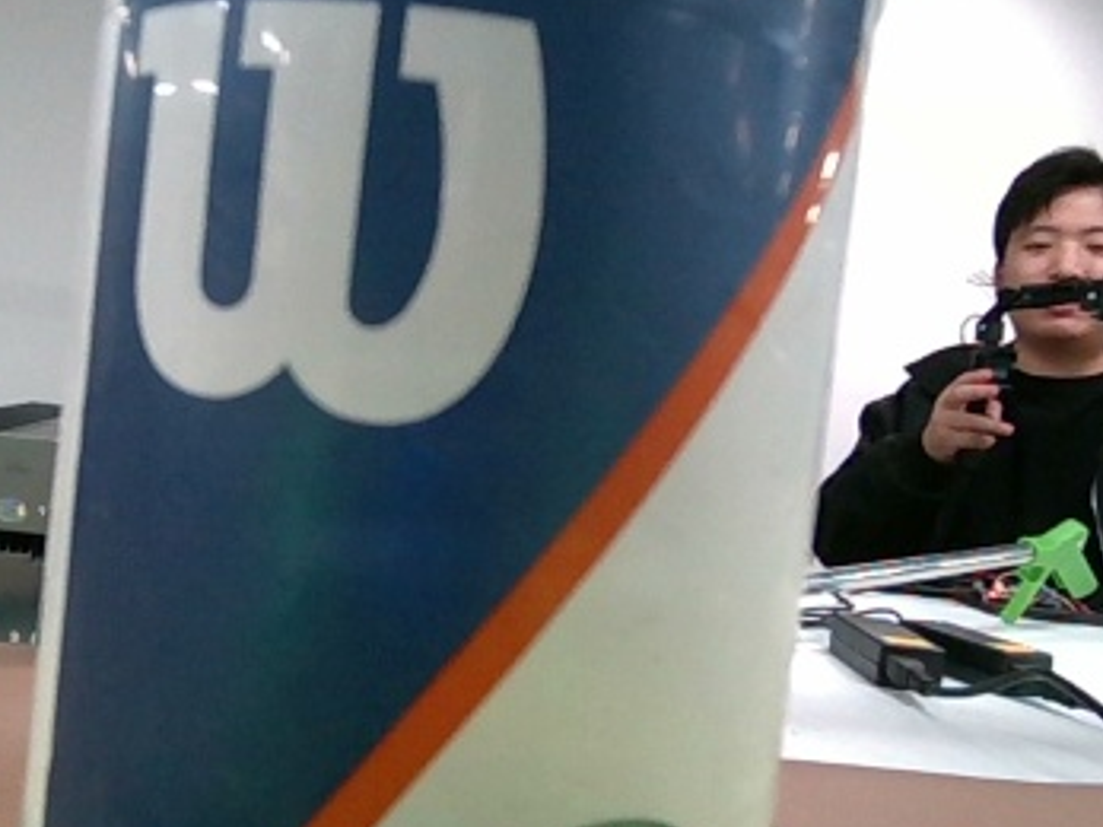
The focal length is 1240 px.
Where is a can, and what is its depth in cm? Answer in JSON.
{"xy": [443, 478], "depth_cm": 9.3}
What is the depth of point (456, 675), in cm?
9.4
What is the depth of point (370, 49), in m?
0.091
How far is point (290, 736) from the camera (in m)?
0.096
